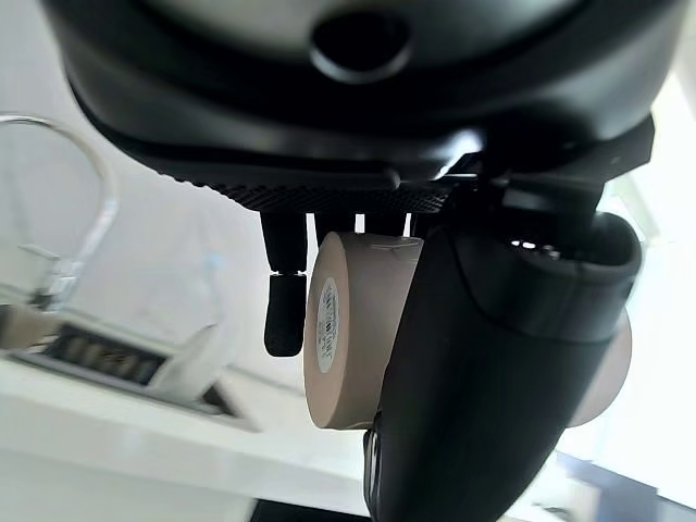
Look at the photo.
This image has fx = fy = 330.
ok so the point at x=148, y=343 and the point at x=377, y=176, which one is further away from the camera in this shot
Tell me briefly.
Answer: the point at x=148, y=343
ok so the point at x=370, y=294 and the point at x=486, y=417, which one is further away from the camera in this shot
Tell me briefly.
Answer: the point at x=370, y=294
ok so the point at x=569, y=208 and the point at x=352, y=240, which one is further away from the camera in this shot
Tell me briefly.
Answer: the point at x=352, y=240
